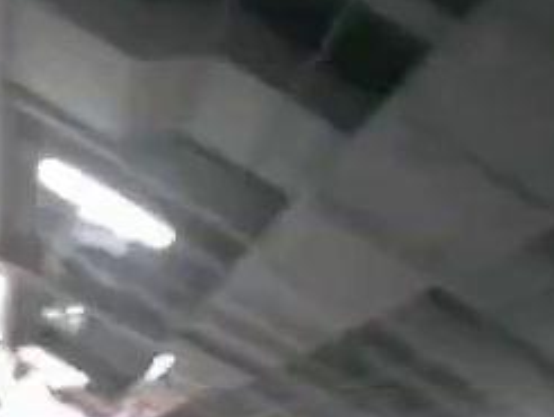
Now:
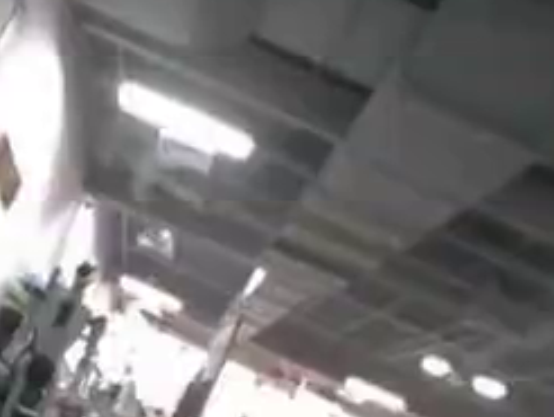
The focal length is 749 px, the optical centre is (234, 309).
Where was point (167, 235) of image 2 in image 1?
[75, 311]
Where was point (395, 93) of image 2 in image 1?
[309, 207]
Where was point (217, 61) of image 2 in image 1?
[143, 152]
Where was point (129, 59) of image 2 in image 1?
[58, 140]
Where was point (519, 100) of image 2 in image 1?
[422, 228]
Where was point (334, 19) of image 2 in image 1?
[259, 129]
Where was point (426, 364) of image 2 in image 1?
out of view
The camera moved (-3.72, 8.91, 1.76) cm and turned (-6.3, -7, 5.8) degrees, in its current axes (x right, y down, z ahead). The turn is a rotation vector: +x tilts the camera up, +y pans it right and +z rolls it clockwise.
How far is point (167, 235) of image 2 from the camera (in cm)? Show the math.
Match in image 1: (75, 311)
Lens distortion: small
Without the rotation = (75, 311) rotated by (6.3, 7, -5.8) degrees = (165, 240)
Shift in y = 240 - 235 = 5 px, too small to triangulate
Depth by eye ~ 1156.8 cm
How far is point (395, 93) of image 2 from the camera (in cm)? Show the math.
Match in image 1: (309, 207)
Lens distortion: small
Without the rotation = (309, 207) rotated by (6.3, 7, -5.8) degrees = (390, 106)
Shift in y = 106 - 93 = 13 px
Pixels from centre = 106 - 309 = -203 px
Depth = (focal length * move down - pixels from centre * move ahead) / shift = (749 * 8.91 - (-203) * 1.76) / 13 = (6673.59 - (-357.28)) / 13 = 7030.87 / 13 = 540.8 cm
